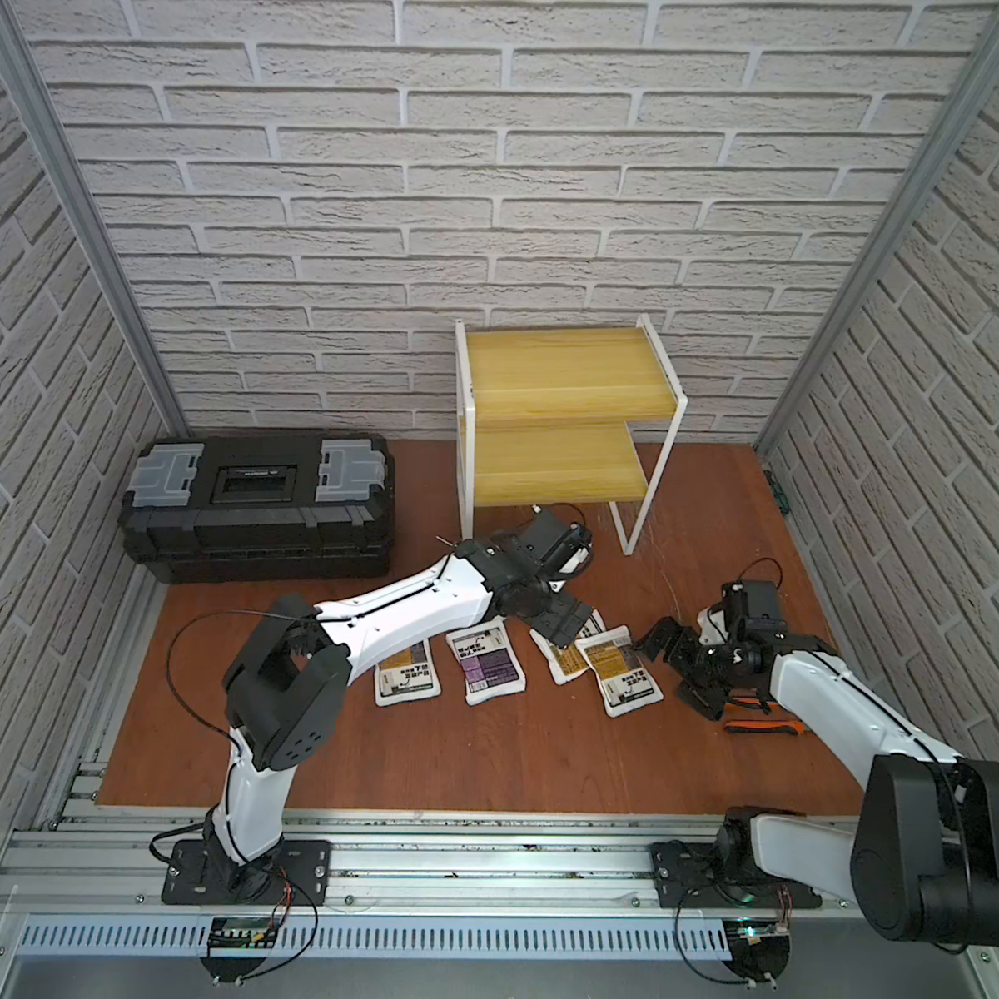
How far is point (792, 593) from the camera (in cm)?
102.4
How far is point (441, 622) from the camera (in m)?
0.58
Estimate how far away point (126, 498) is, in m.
0.91
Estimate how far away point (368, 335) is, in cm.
107.3
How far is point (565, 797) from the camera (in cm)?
81.9
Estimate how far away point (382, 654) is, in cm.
53.5
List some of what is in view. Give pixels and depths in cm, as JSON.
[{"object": "black plastic toolbox", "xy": [196, 507], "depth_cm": 90.4}]
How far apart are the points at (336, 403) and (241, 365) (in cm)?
18.9
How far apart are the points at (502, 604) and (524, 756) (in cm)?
34.2
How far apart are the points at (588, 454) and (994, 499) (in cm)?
51.3
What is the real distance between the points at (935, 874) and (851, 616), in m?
0.68
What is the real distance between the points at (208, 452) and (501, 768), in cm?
66.0
